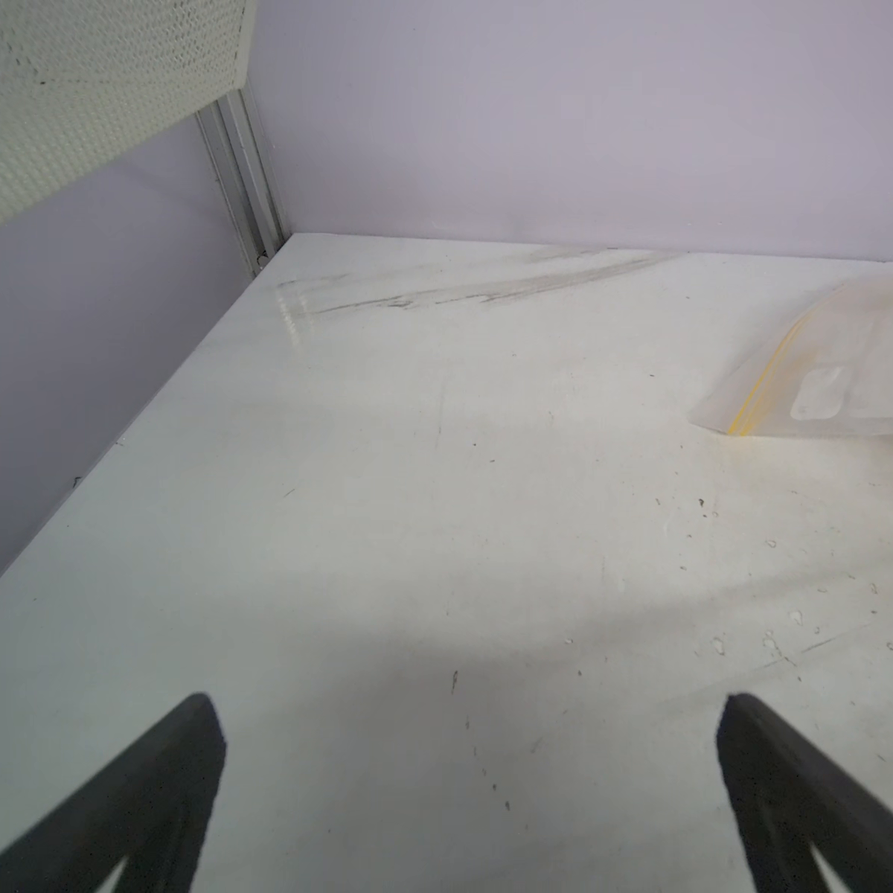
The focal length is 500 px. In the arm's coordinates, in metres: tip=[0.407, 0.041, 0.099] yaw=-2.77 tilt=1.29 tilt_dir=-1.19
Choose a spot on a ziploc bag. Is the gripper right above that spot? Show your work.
Ziploc bag: pixel (879, 367)
Going straight down, the gripper lands at: (493, 831)
Gap right in the image ~ 0.160 m
Gap up in the image ~ 0.131 m
Image right, in the arm's axes = (cos(yaw), sin(yaw)) = (cos(-2.77), sin(-2.77)) = (-0.932, -0.363)
Image up, in the arm's axes = (-sin(yaw), cos(yaw)) = (0.363, -0.932)
Move = gap right * image right + gap up * image up = 0.160 * (-0.932, -0.363) + 0.131 * (0.363, -0.932) = (-0.102, -0.180) m
Goal = tip + move = (0.407, 0.041) + (-0.102, -0.180) = (0.305, -0.139) m
Length of the move = sqrt((-0.102)**2 + (-0.180)**2) = 0.207 m
Lined up (within 0.02 m)? 0.207 >= 0.02, so no
